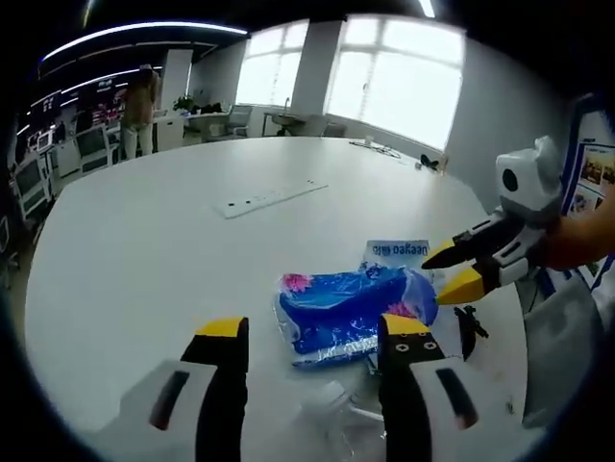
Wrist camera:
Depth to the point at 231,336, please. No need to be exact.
~8 cm

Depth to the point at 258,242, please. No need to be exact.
~28 cm

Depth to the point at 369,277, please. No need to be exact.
~23 cm

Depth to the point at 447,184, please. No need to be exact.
~103 cm

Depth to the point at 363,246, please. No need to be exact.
~32 cm

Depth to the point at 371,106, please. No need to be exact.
~220 cm

